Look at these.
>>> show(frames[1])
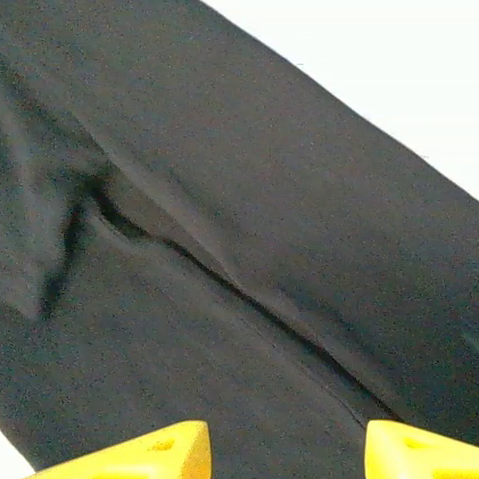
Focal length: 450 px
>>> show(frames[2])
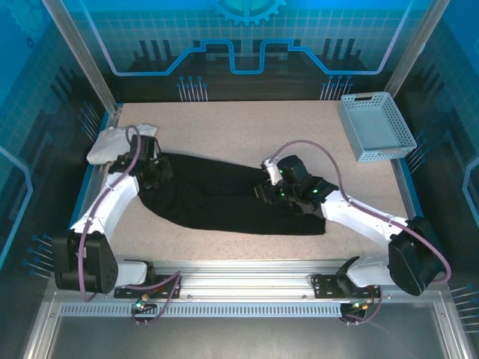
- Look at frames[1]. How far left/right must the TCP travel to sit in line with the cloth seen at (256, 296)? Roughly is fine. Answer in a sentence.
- The TCP must translate sideways to align with the cloth seen at (256, 296), by 15mm left.
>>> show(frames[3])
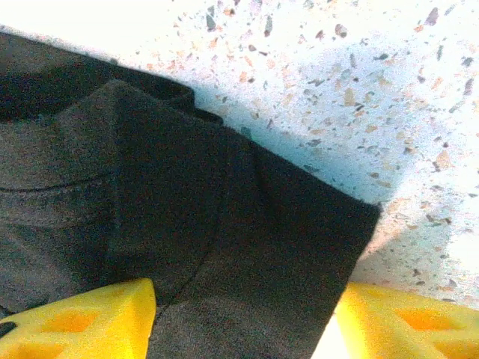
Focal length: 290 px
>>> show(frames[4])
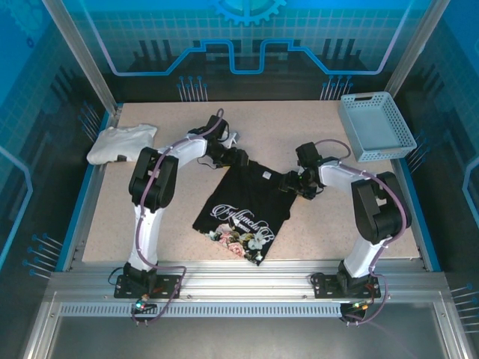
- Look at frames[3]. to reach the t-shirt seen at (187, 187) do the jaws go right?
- nope
